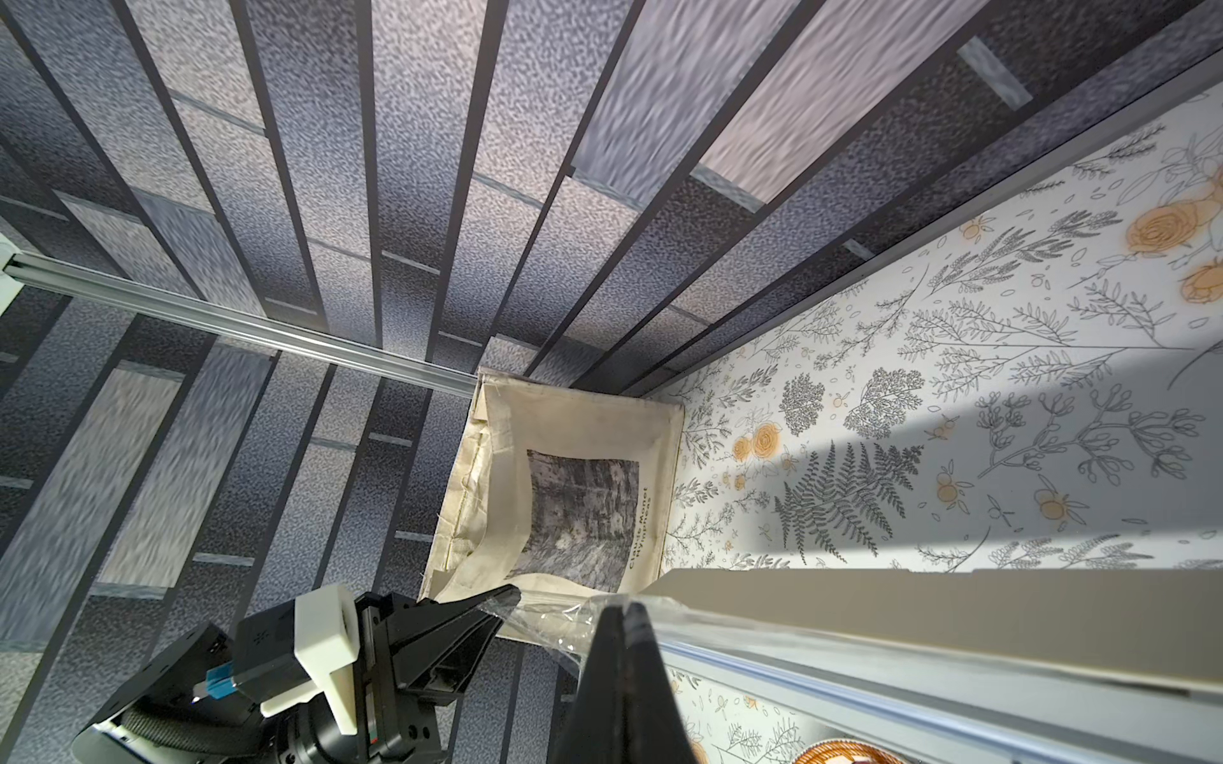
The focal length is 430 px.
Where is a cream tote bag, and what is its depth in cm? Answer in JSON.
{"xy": [562, 489], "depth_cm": 52.7}
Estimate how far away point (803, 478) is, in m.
0.434
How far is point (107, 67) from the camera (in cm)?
36.3
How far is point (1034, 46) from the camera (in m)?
0.282
